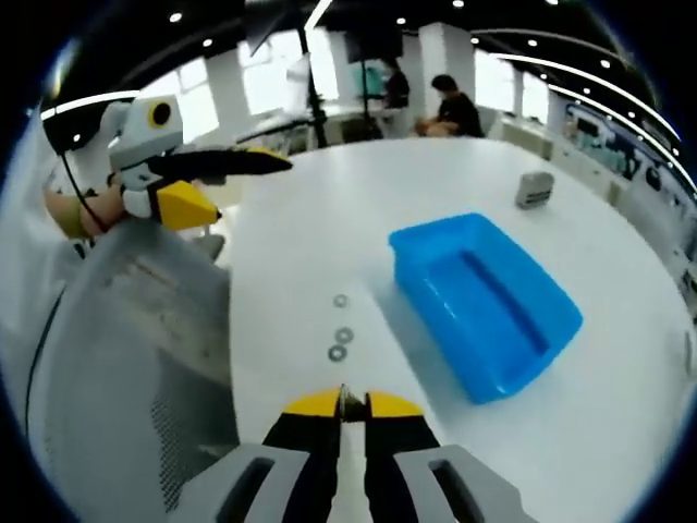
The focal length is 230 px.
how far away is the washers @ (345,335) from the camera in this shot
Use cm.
20.1 centimetres
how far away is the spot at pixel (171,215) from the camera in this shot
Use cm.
10.8 centimetres
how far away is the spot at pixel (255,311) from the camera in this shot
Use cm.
22.7 centimetres
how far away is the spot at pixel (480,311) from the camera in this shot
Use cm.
20.1 centimetres
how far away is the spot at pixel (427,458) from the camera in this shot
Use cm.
4.8 centimetres
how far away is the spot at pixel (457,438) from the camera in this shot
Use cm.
12.8 centimetres
